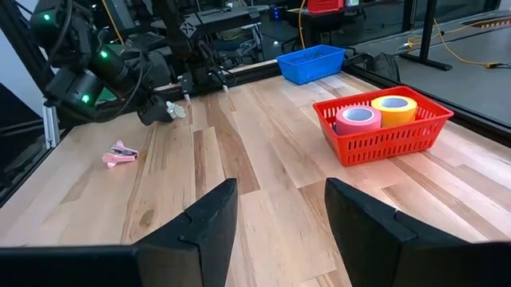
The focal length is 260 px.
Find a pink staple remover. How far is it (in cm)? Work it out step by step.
Location: (121, 155)
Endpoints: (108, 167), (128, 148)
Size in the image = √((128 − 108)² + (167 − 148)²) = 28 px
Real size ≈ 4.8 cm
Depth = focal length × real size ÷ size in the image = 260 × 4.8 ÷ 28 = 44.6 cm
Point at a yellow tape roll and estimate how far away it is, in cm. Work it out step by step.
Location: (396, 107)
Endpoints: (381, 112), (416, 104)
Size in the image = √((416 − 381)² + (112 − 104)²) = 36 px
Real size ≈ 4.8 cm
Depth = focal length × real size ÷ size in the image = 260 × 4.8 ÷ 36 = 34.7 cm
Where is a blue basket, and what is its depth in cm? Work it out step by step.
Location: (309, 64)
Endpoints: (282, 72), (343, 55)
Size in the image = √((343 − 282)² + (72 − 55)²) = 63 px
Real size ≈ 16.4 cm
Depth = focal length × real size ÷ size in the image = 260 × 16.4 ÷ 63 = 67.7 cm
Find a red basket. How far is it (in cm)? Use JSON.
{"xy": [359, 147], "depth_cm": 33.8}
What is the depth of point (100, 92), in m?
0.444
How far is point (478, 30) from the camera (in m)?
3.564
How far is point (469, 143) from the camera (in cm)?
35.3
